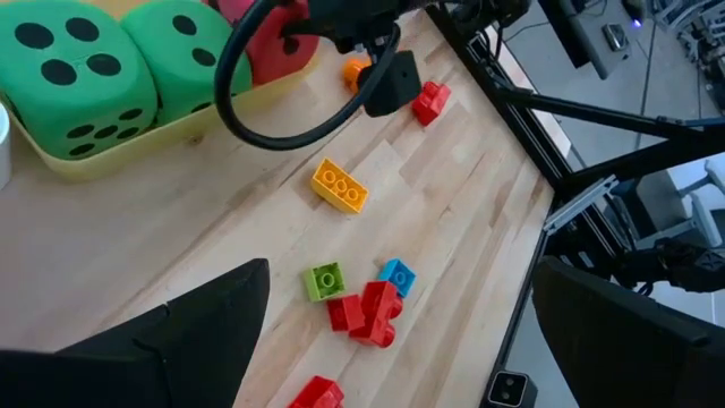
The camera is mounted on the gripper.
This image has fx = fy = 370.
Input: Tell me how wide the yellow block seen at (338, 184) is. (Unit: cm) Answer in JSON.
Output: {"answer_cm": 3.9}
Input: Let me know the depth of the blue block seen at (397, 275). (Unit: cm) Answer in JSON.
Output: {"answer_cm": 40.5}
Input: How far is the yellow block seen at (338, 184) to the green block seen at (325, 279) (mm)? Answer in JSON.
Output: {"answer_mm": 104}
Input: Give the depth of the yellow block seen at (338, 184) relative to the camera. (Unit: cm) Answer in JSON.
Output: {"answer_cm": 40.0}
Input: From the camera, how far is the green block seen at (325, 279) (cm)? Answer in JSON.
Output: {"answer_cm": 36.3}
